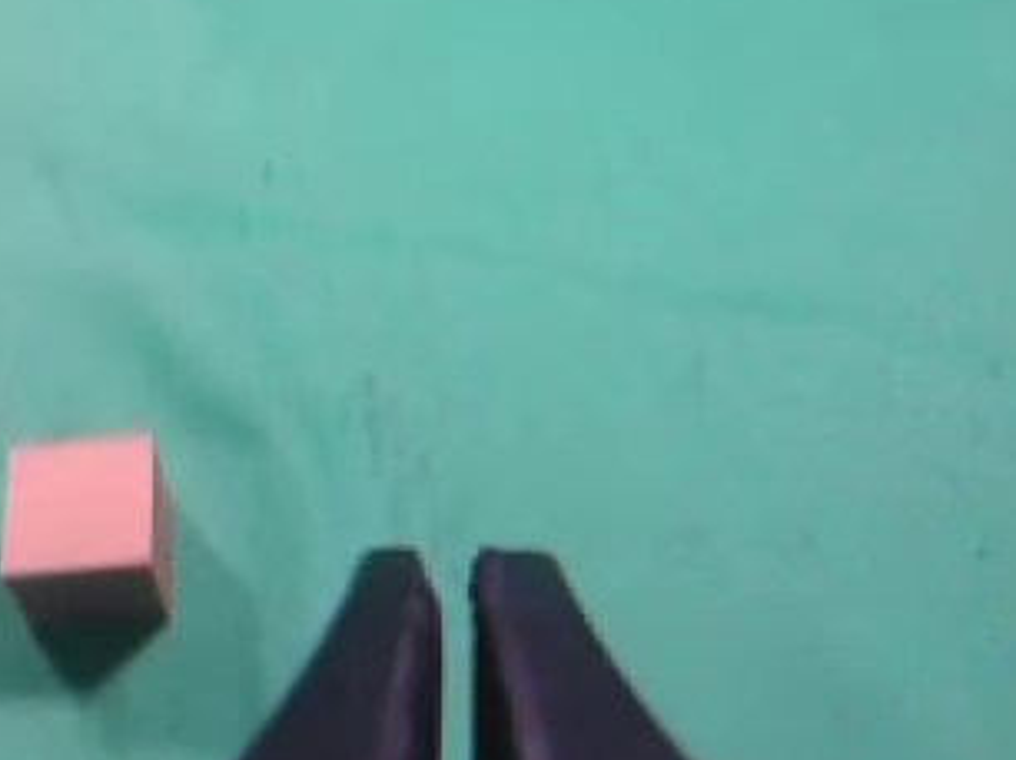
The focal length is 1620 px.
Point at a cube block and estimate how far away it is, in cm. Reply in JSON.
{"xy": [84, 522], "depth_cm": 31.5}
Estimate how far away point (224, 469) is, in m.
0.35
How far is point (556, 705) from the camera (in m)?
0.09
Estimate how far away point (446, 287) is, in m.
0.38
